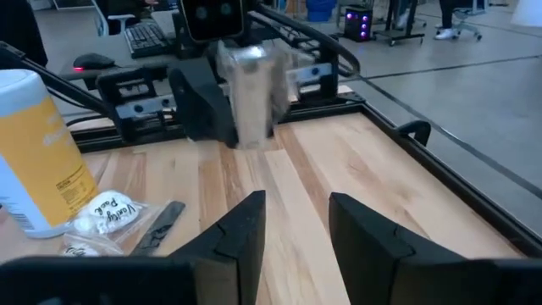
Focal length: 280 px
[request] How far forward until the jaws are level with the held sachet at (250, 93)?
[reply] Approx. 1.4 centimeters.
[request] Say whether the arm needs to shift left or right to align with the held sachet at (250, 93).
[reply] Left.
